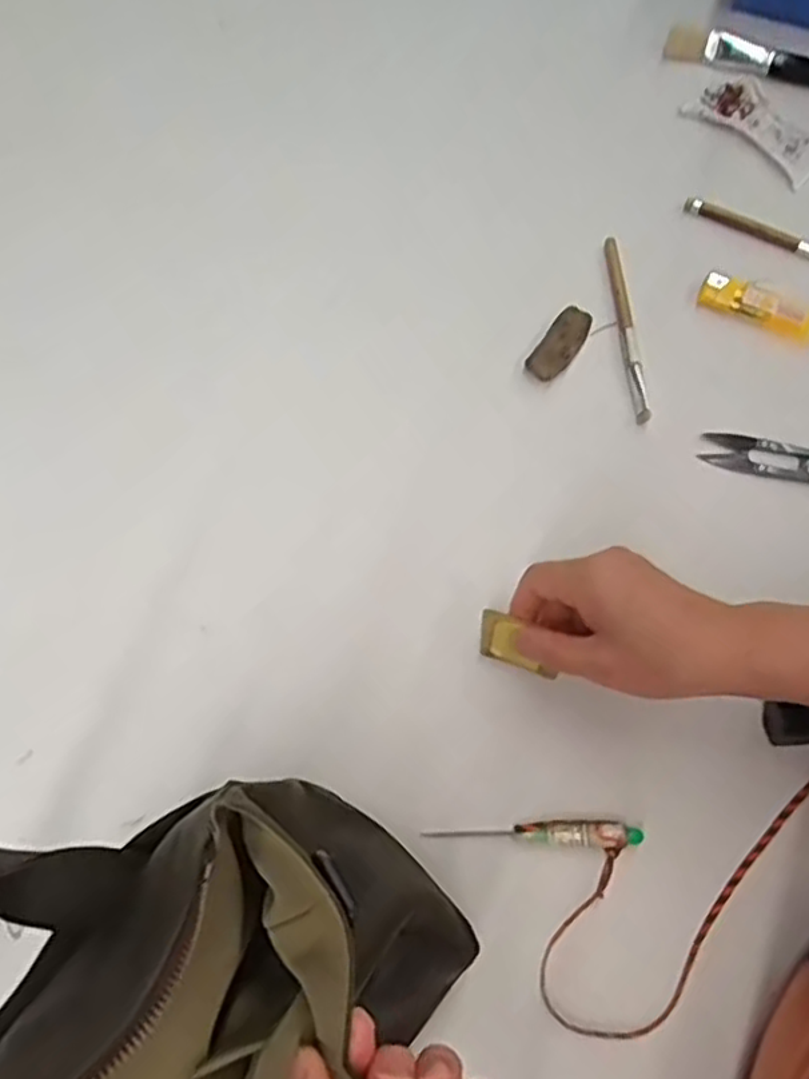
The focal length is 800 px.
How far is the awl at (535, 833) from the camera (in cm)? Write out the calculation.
Endpoints: (421, 834), (644, 834)
Actual span: about 12.1 cm
Apparent span = 644 - 421 = 223 px
Distance = focal length * actual span / apparent span = 800 * 12.1 / 223 = 43.4 cm
